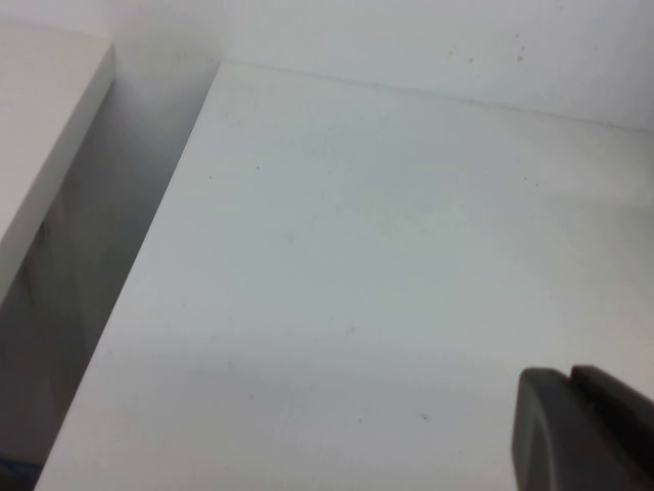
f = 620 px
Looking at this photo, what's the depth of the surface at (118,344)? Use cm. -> Approx. 30.9 centimetres.
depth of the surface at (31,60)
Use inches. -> Approx. 20.8 inches.
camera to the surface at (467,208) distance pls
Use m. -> Approx. 0.454 metres.
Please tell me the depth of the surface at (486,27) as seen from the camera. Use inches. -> Approx. 21.6 inches.
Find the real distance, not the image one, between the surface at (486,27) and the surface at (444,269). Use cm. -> Approx. 26.9 centimetres.
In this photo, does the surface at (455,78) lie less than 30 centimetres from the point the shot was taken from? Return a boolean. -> False
